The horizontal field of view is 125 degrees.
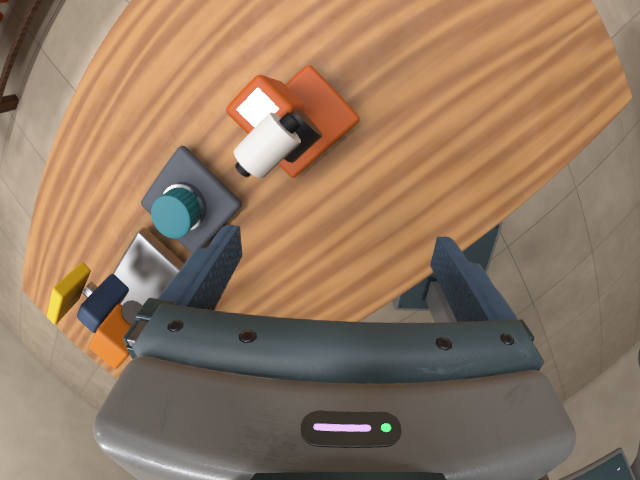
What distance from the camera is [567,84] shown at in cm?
40.2

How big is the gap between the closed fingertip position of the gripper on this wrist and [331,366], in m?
0.105

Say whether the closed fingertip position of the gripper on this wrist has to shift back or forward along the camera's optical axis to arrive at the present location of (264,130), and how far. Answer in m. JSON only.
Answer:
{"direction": "forward", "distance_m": 0.049}

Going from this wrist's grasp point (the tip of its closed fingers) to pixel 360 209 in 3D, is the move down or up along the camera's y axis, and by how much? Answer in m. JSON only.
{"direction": "up", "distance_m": 0.063}

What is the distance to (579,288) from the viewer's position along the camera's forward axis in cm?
159.1

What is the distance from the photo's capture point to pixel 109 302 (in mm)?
491

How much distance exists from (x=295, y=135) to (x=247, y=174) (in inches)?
2.05

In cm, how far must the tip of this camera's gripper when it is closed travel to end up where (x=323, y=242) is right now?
43.6

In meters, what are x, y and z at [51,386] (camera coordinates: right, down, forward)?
(-3.802, 2.074, 2.520)

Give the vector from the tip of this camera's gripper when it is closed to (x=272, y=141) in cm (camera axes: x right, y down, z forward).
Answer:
(-4.7, -7.9, 5.0)

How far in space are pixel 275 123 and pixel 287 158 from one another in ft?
0.435

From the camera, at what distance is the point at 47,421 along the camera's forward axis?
215.1cm

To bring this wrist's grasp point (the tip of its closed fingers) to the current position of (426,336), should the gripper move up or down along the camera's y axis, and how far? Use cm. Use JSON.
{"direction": "down", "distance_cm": 2.2}

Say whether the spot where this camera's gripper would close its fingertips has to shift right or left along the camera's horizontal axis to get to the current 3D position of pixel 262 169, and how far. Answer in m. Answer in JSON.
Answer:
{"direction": "left", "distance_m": 0.057}

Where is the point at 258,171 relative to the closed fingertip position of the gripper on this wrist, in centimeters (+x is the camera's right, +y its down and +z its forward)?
(-6.0, -5.9, 6.5)

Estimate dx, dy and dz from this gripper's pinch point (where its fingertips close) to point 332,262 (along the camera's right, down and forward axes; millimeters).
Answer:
(16, 44, 457)

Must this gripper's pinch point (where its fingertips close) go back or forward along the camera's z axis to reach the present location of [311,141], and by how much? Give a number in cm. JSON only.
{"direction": "forward", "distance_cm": 17.3}

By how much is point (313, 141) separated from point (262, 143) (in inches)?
5.39

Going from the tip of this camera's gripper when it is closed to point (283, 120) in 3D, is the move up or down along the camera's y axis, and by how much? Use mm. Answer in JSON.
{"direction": "up", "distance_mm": 98}

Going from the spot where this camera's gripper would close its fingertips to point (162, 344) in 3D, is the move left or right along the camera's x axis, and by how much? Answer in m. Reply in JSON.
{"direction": "left", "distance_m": 0.050}
